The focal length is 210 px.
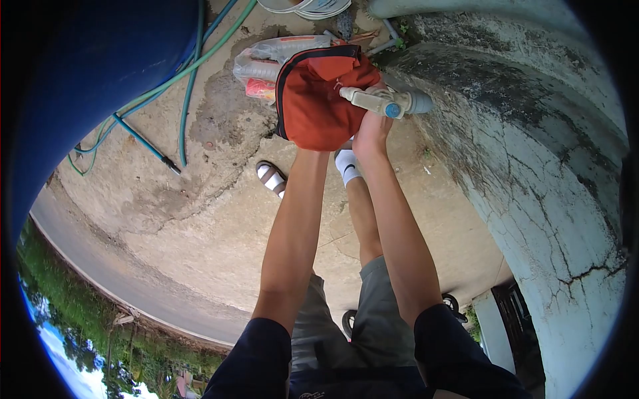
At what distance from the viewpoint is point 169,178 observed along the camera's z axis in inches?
35.37

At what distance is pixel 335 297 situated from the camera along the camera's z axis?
1887 mm

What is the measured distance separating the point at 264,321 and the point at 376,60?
81.5 centimetres

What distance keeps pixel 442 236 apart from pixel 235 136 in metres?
1.410

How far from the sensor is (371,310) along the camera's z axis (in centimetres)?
40.7

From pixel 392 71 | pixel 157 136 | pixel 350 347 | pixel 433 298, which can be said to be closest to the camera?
pixel 433 298

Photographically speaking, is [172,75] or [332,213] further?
[332,213]

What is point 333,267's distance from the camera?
1.517 meters

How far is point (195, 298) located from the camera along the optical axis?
2.149 metres

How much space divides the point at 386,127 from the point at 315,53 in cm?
14.4

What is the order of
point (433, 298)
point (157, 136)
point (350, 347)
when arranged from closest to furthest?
point (433, 298), point (350, 347), point (157, 136)

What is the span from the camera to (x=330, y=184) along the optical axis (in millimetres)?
943

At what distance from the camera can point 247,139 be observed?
0.810m

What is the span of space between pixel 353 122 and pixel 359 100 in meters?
0.125

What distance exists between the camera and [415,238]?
0.273 metres

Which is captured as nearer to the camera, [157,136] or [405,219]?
[405,219]

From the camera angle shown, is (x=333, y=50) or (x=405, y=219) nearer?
(x=333, y=50)

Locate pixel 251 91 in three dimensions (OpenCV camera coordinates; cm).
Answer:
(-25.8, -40.3, 61.9)

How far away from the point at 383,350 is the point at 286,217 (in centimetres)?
36.4

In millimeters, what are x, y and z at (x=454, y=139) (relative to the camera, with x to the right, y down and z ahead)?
(329, -161, 417)

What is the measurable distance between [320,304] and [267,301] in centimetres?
32.2

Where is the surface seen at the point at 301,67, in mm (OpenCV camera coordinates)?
(-32, -198, 247)

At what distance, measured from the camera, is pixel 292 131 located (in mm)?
281
